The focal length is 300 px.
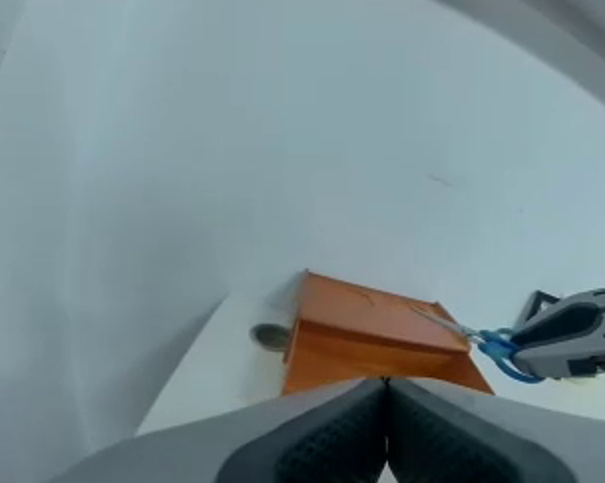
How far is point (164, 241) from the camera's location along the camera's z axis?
55.3cm

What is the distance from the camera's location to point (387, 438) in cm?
9.8

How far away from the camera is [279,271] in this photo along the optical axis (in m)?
0.551

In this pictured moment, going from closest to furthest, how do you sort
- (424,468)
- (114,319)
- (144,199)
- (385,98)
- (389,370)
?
(424,468) < (389,370) < (385,98) < (144,199) < (114,319)

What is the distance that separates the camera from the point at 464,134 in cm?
47.4

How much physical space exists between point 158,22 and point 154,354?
24.79 inches

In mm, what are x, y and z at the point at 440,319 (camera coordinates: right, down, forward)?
(237, 140, 478)

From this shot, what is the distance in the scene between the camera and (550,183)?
0.478 metres

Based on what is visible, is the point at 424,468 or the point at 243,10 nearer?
the point at 424,468

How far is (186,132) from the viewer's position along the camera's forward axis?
51.0 cm

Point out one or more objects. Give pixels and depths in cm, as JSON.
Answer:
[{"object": "container", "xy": [371, 336], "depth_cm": 39.7}, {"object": "scissors", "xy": [486, 340], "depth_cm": 25.1}]

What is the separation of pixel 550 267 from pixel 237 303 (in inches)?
26.15

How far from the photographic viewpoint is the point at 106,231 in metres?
0.557

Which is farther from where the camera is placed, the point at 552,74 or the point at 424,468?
the point at 552,74

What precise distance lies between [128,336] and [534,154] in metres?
0.912

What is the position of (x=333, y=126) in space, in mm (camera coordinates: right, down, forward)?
(47, -196, 491)

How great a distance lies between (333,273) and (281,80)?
34.9 centimetres

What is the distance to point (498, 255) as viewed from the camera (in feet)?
1.702
